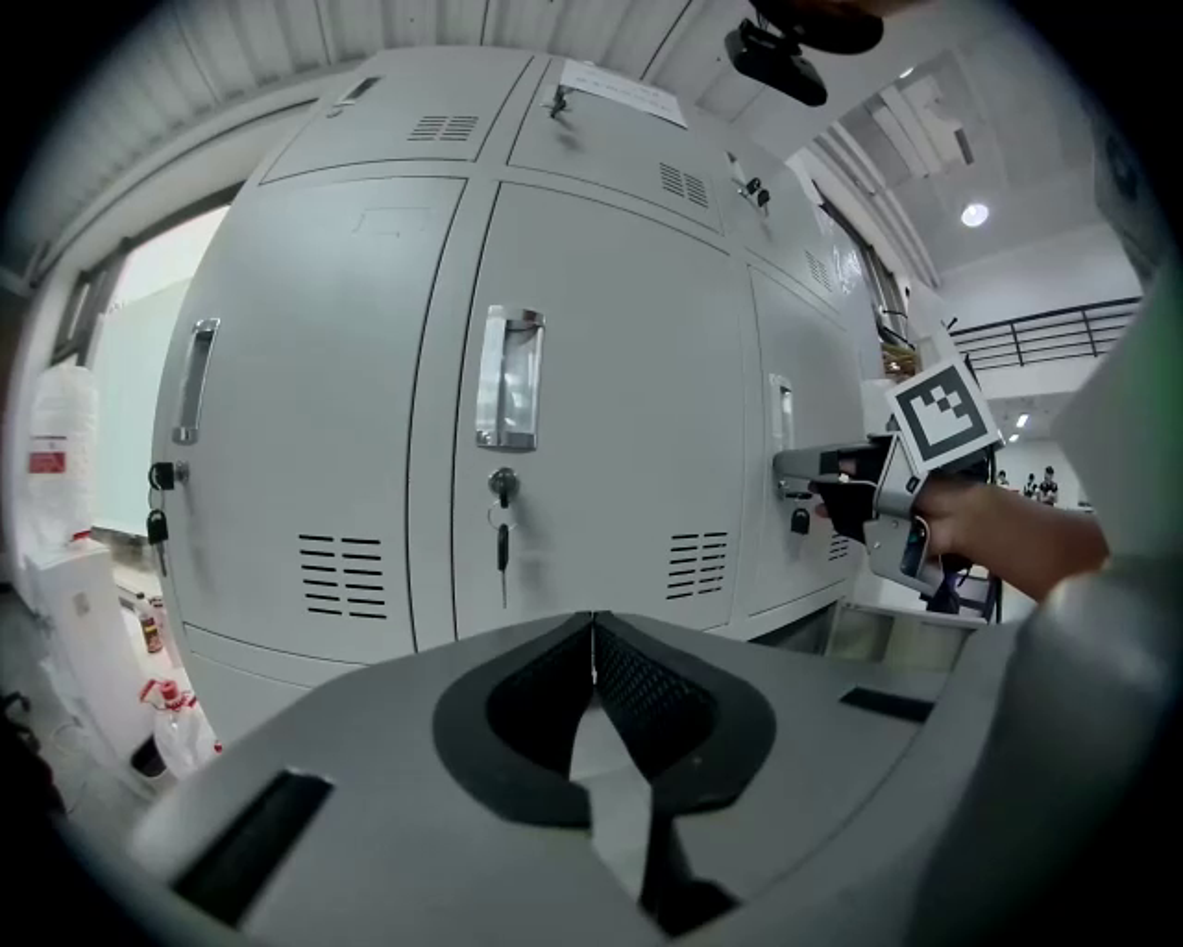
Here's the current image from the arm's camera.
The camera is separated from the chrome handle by 19.0 centimetres.
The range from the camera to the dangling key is 15.7 centimetres.
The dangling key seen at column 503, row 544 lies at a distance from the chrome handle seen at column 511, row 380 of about 11.4 centimetres.
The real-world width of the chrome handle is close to 4.2 centimetres.
